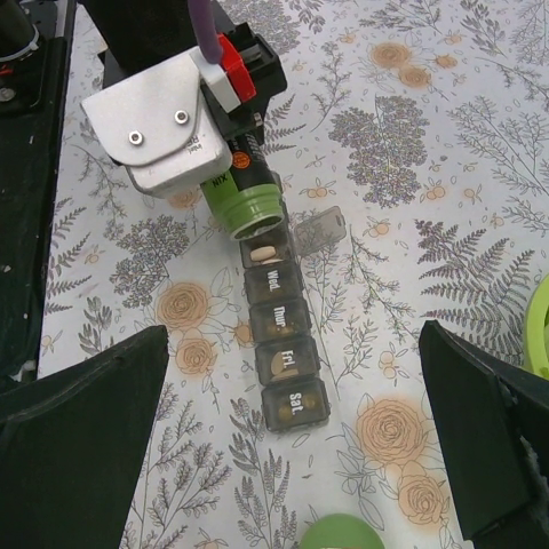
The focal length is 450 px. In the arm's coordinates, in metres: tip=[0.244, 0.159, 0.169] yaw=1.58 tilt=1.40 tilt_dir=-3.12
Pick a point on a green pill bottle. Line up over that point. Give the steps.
Green pill bottle: pixel (243, 197)
Spot straight below the gripper: (310, 426)
Gap right in the image: about -0.040 m
Gap up in the image: about 0.131 m
Image right, in the arm's axes = (cos(yaw), sin(yaw)) = (cos(1.58), sin(1.58)) = (-0.009, 1.000)
Image up, in the arm's axes = (-sin(yaw), cos(yaw)) = (-1.000, -0.009)
Move = gap right * image right + gap up * image up = -0.040 * (-0.009, 1.000) + 0.131 * (-1.000, -0.009) = (-0.131, -0.041) m
Target = tip + move = (0.244, 0.159) + (-0.131, -0.041) = (0.113, 0.118) m
Distance to move = sqrt((-0.131)^2 + (-0.041)^2) = 0.137 m
Lined up to begin with (within 0.02 m)? 0.137 >= 0.02, so no
